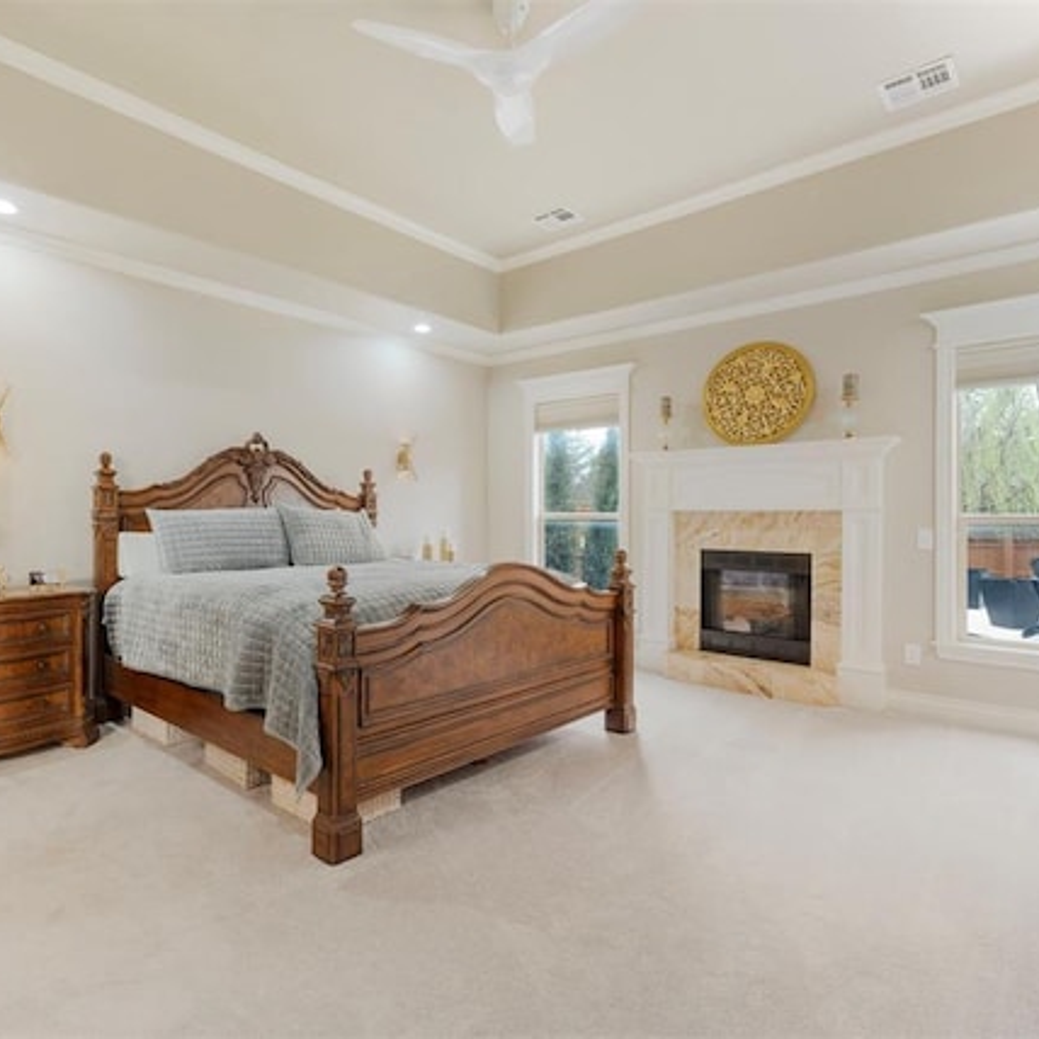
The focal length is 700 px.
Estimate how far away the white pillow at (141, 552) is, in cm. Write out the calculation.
Edge pixels: (138, 531), (138, 576)
Physical size ~ 25.5 cm
Size in the image = 576 - 531 = 45 px
Depth = focal length * physical size / size in the image = 700 * 25.5 / 45 = 396.7 cm
